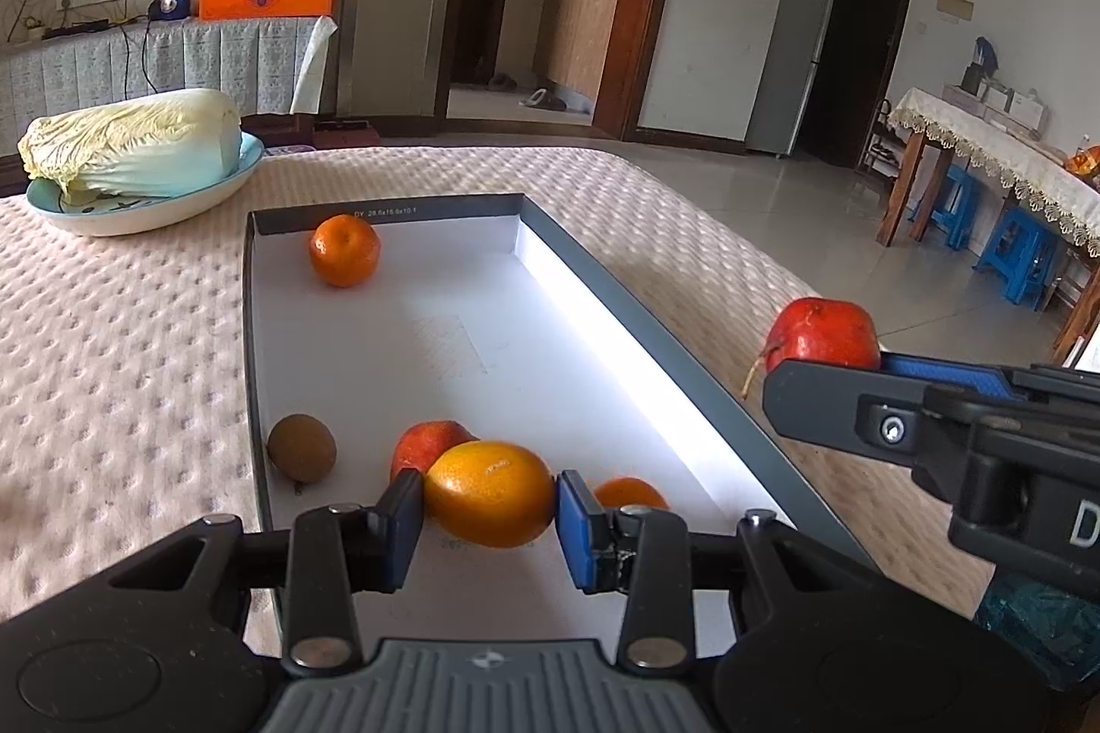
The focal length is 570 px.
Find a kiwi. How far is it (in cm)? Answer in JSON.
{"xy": [299, 442], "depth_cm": 19.4}
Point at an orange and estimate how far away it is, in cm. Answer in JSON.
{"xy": [346, 249], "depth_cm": 29.4}
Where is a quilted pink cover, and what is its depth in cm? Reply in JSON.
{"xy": [84, 366], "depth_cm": 23.3}
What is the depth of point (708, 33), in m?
2.348
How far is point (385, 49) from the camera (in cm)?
188.8
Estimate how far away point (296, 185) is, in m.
0.431
